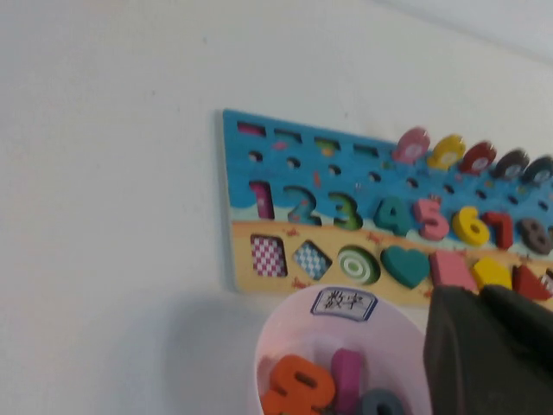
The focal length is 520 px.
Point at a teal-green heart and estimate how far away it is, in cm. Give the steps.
Pixel: (408, 267)
Edge pixels: (390, 246), (422, 278)
Apparent size = sqrt((422 - 390)^2 + (278 - 246)^2) = 45 px
Actual size: about 3.3 cm
Distance = focal length * actual size / apparent size = 520 * 3.3 / 45 = 38.1 cm
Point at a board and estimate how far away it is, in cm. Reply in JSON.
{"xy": [331, 207], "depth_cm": 41.9}
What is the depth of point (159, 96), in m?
0.439
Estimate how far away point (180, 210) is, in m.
0.369
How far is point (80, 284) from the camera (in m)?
0.309
